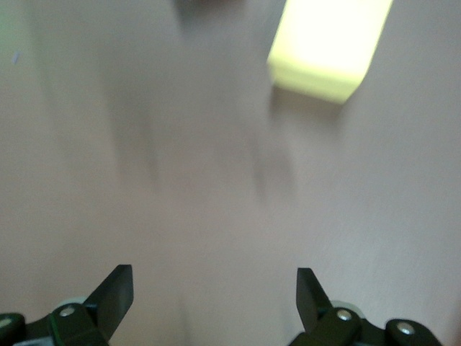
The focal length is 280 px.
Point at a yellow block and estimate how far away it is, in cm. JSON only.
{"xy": [324, 46], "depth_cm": 18.0}
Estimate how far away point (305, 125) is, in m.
0.24
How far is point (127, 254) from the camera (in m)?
0.28
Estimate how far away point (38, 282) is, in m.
0.30
